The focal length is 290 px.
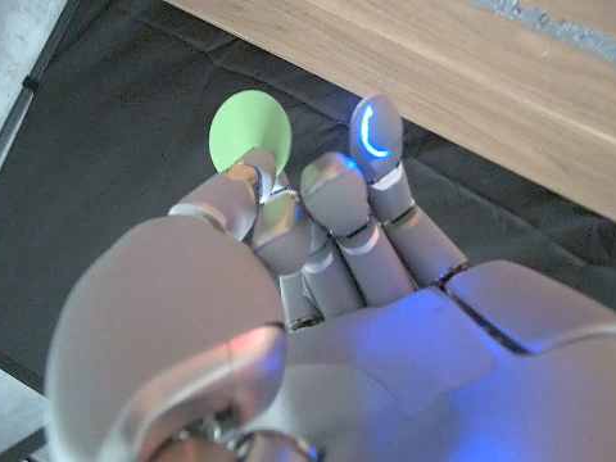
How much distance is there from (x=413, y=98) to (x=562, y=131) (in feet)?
0.64

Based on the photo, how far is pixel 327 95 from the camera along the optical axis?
0.55 meters

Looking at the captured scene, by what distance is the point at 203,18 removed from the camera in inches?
21.63

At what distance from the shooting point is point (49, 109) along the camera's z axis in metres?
0.65

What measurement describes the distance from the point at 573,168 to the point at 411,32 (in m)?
0.31

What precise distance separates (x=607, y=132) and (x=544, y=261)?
269 millimetres

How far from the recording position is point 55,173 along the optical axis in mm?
626

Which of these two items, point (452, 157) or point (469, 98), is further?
point (452, 157)

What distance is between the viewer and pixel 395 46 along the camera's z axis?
371 millimetres

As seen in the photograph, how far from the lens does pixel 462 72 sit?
357mm

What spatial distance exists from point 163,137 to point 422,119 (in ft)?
1.65

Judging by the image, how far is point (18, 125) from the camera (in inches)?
26.66

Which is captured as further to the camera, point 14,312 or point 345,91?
point 14,312

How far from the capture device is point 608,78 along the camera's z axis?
0.27 meters

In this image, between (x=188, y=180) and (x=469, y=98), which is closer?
(x=469, y=98)

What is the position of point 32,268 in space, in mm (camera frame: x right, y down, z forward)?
(-599, 76, 623)

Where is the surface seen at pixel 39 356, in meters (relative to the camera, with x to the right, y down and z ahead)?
(-0.573, 0.246, 0.606)

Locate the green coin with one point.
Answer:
[250, 131]
